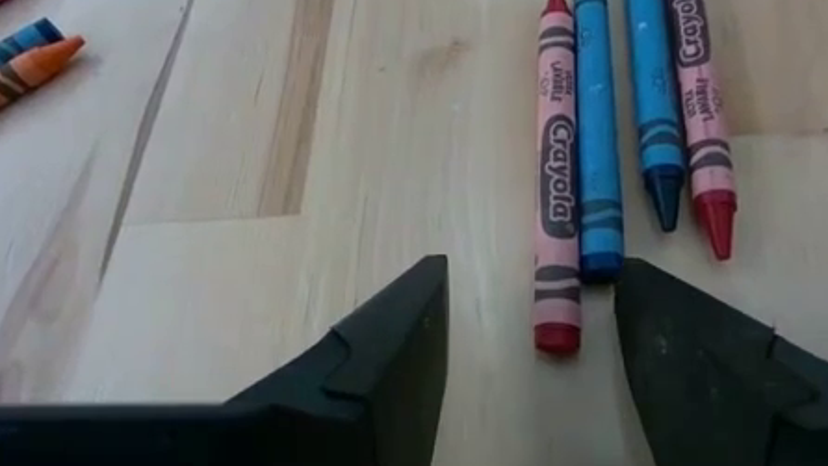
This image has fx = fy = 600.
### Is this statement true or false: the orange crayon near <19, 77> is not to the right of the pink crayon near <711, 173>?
true

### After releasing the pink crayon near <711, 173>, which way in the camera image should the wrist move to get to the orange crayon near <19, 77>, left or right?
left

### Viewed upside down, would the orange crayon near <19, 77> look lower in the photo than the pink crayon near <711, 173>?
yes

